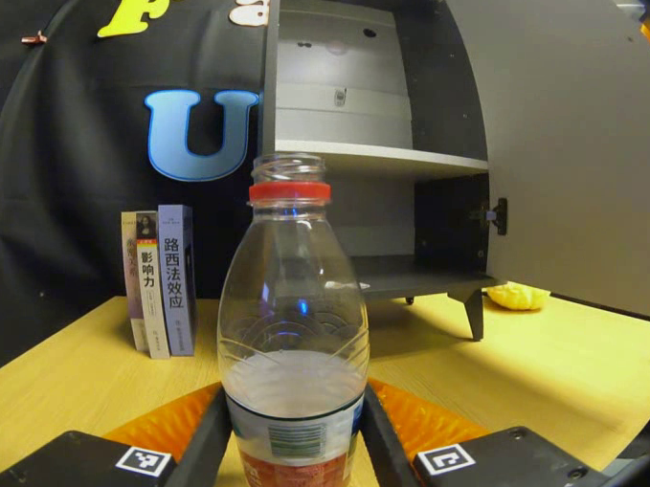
Give a pixel on the grey cabinet, and its distance along the optical axis in mm. Answer in JSON.

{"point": [371, 121], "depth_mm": 690}

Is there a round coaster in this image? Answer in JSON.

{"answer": false}

